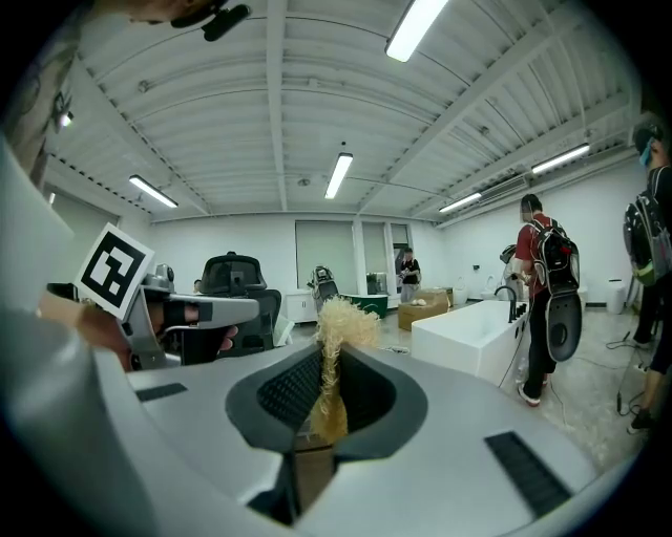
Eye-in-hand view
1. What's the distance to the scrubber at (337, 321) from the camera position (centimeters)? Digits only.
10
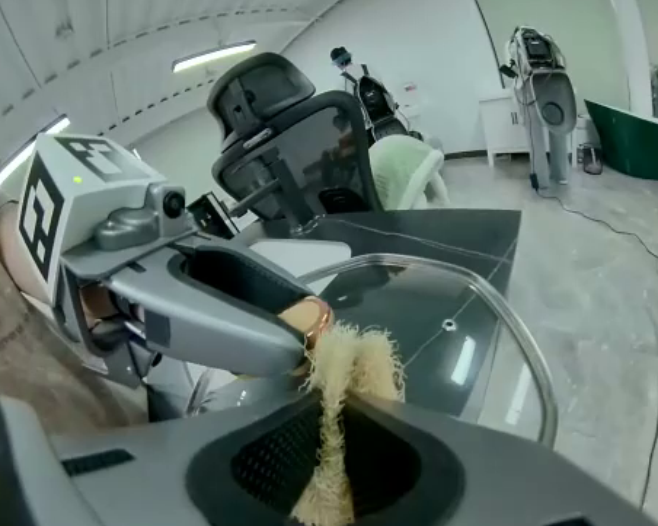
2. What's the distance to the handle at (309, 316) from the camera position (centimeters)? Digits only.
12
